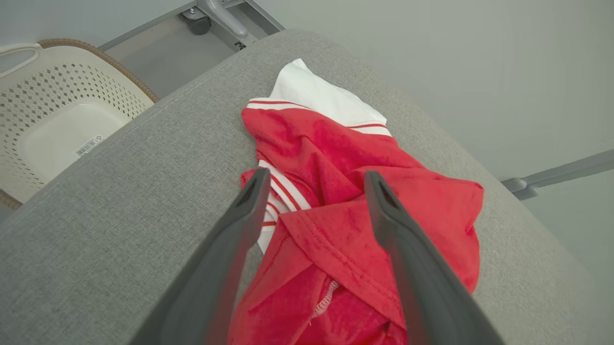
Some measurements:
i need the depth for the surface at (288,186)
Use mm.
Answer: 178 mm
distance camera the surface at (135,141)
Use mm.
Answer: 162 mm
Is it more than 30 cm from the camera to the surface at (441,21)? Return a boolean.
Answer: true
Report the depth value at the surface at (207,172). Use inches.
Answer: 6.5 in
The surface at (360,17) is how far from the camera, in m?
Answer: 0.520 m
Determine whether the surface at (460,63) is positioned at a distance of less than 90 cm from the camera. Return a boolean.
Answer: true
